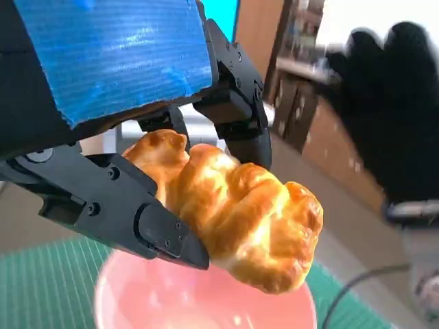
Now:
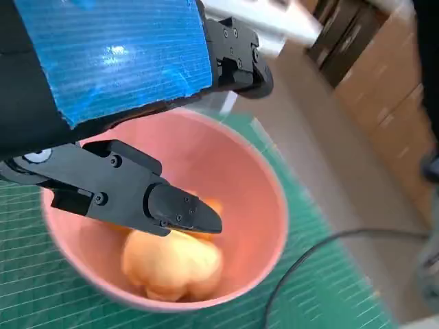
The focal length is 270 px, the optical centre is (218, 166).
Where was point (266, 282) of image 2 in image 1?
out of view
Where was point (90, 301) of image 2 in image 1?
out of view
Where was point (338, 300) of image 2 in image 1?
out of view
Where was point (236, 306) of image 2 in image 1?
out of view
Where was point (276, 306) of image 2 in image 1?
out of view
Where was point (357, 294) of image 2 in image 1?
out of view
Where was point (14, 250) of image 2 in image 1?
out of view
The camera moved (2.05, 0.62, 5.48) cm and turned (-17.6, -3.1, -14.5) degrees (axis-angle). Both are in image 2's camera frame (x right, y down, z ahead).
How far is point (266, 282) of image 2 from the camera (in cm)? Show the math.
Same point in image 1: out of view, so can't triangulate
Estimated depth ≈ 29.2 cm
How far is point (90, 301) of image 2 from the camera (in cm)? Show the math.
Same point in image 1: out of view, so can't triangulate
Estimated depth ≈ 22.3 cm
